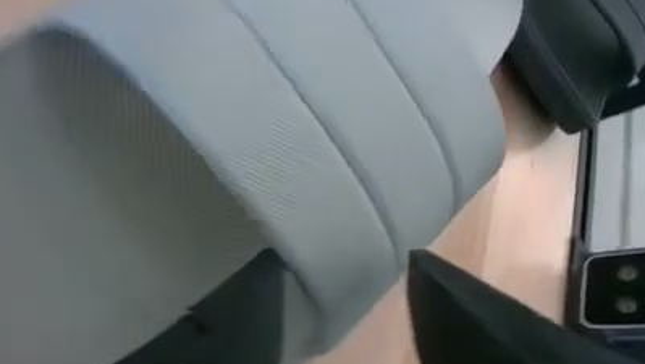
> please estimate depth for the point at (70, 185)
12.4 centimetres
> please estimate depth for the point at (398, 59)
10.9 centimetres
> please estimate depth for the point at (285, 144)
9.7 centimetres
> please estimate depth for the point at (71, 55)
11.6 centimetres
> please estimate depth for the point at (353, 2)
10.6 centimetres
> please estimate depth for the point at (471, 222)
26.1 centimetres
